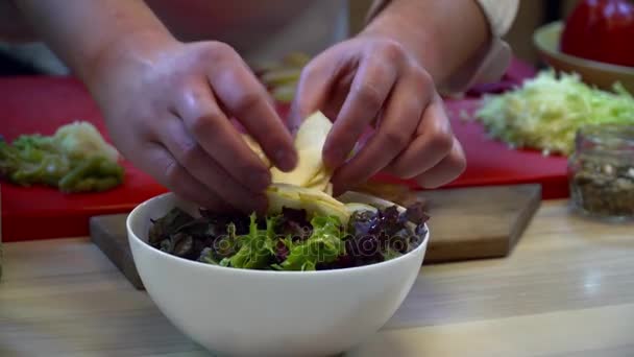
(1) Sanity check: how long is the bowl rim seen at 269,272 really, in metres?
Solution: I'd put the bowl rim seen at 269,272 at 0.165 m.
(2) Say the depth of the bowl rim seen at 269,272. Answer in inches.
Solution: 27.2 in from the camera.
